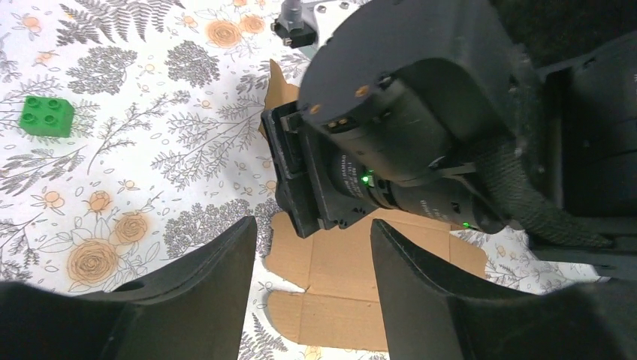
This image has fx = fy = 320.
> Please determine how far apart the paper box seen at <338, 281> and the green block seen at <46, 115> are. Reply in plain English.
In the real scene, the paper box seen at <338, 281> and the green block seen at <46, 115> are separated by 0.32 m, point to point.
> What distance is the paper box seen at <338, 281> from the camera at? Reply in plain English.
The photo places the paper box seen at <338, 281> at a depth of 0.34 m.
> I'd like the distance from the camera to the green block seen at <46, 115>. Reply in plain English.
Along the camera's viewing axis, the green block seen at <46, 115> is 0.29 m out.
> Which is farther from the spot the photo was taken from, point <325, 174> or point <576, 61>? Reply in plain English.
Seen from the camera, of point <325, 174> and point <576, 61> the further one is point <325, 174>.
> What distance is point <43, 205> from the camera at? Reply in plain English.
From the lens, point <43, 205> is about 0.29 m away.
> Distance from camera: which is greater, point <519, 108> or point <218, 37>? Reply in plain English.
Between point <519, 108> and point <218, 37>, the object deeper in the scene is point <218, 37>.
> Is point <70, 78> less than 0.25 m from the camera? Return a boolean.
false
